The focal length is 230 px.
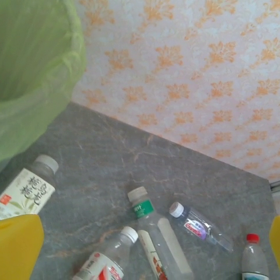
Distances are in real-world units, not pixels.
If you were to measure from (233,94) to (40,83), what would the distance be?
419mm

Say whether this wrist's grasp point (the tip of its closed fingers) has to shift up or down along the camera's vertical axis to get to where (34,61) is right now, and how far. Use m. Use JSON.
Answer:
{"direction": "up", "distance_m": 0.135}

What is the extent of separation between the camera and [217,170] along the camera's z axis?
714 mm

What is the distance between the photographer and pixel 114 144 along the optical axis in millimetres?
547

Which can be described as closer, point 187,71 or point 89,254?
point 89,254

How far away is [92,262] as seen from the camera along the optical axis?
368mm

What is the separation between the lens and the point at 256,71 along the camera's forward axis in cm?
43.7

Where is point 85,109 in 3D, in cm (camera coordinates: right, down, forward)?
(-12.7, -7.0, 54.6)

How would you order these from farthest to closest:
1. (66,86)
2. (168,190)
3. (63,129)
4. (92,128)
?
(168,190)
(92,128)
(63,129)
(66,86)

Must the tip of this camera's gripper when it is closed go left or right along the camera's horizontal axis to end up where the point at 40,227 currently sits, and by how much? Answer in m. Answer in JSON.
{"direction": "left", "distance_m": 0.048}

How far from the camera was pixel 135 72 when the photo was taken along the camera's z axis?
1.518ft

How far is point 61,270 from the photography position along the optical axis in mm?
384

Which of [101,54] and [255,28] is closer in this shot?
[255,28]

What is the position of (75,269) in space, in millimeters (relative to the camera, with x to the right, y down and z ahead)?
(-109, 221, 395)

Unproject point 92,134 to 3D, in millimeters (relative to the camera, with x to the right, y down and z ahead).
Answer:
(-108, -13, 526)

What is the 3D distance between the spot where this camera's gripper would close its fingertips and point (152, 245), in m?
0.379

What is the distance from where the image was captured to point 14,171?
1.350ft

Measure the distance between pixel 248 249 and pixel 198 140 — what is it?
0.337 metres

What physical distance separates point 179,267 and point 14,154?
0.354 m

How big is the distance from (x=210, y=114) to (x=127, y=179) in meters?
0.254

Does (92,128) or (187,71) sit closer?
(187,71)

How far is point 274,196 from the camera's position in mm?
872

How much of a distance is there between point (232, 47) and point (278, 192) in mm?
702

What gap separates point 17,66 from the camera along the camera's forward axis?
1.071 ft

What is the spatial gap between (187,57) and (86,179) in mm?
311

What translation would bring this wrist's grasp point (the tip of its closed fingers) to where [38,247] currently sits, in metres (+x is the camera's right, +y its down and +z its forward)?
(-0.048, 0.009, 0.003)

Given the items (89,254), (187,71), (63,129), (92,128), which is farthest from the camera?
(92,128)
